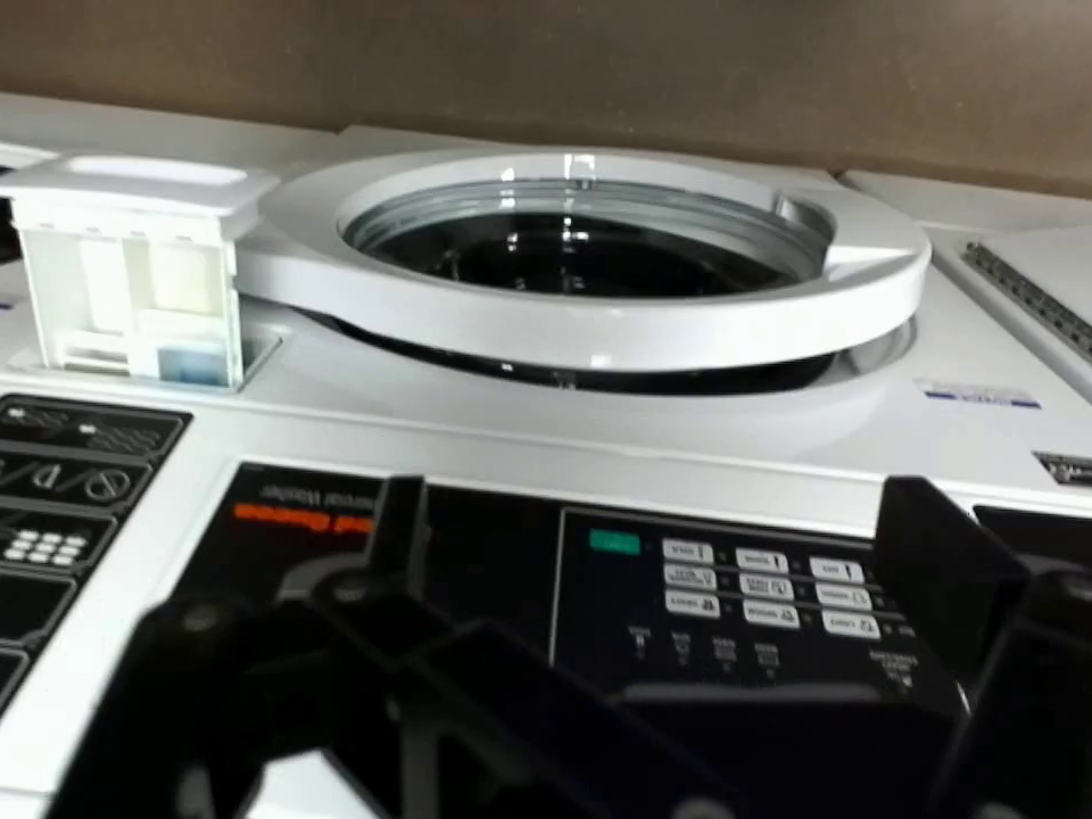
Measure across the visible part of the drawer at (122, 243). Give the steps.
Actual span ≈ 12.8 cm
Opposite edges: (105, 369), (135, 157)
Span in the image = √((135 − 105)² + (369 − 157)²) = 214 px
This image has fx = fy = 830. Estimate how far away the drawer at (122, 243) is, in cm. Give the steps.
Distance = focal length × actual span / span in the image = 830 × 12.8 / 214 = 49.6 cm
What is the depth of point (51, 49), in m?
1.166
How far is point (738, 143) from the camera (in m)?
1.128
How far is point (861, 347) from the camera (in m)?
0.620
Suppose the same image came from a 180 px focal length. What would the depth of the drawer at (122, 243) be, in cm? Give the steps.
Distance = focal length × actual span / span in the image = 180 × 12.8 / 214 = 10.8 cm
